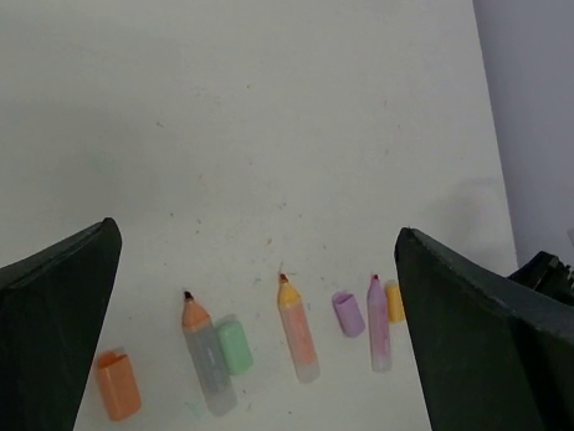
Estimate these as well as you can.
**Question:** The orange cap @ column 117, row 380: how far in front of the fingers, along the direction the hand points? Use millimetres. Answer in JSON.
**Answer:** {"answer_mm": 22}

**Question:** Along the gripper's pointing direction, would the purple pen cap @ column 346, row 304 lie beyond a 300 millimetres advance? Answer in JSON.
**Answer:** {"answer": false}

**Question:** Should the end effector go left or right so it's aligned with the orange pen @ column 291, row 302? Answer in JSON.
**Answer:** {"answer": "right"}

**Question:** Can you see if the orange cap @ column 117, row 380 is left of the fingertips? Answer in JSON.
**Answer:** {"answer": true}

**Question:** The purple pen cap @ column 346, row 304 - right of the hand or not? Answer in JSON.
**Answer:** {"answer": true}

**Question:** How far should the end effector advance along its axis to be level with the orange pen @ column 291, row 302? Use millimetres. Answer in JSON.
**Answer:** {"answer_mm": 118}

